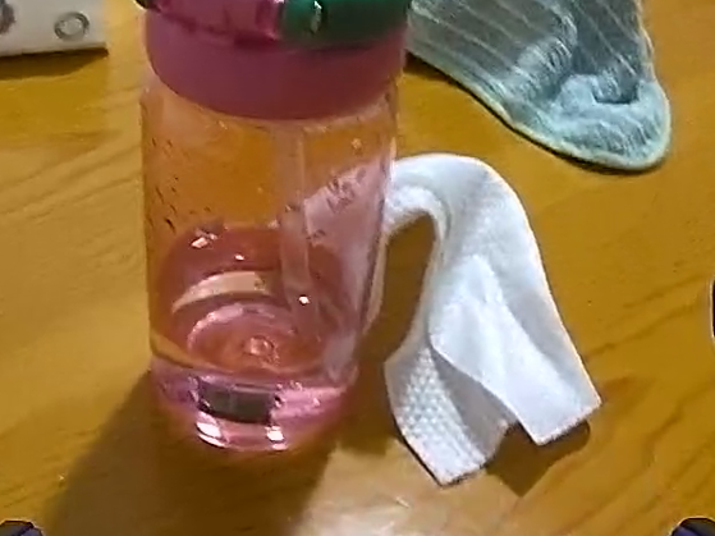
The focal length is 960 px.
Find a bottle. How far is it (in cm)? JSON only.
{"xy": [275, 3], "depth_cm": 20.2}
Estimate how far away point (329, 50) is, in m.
0.216
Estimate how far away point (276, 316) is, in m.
0.273
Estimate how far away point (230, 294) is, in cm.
26.5
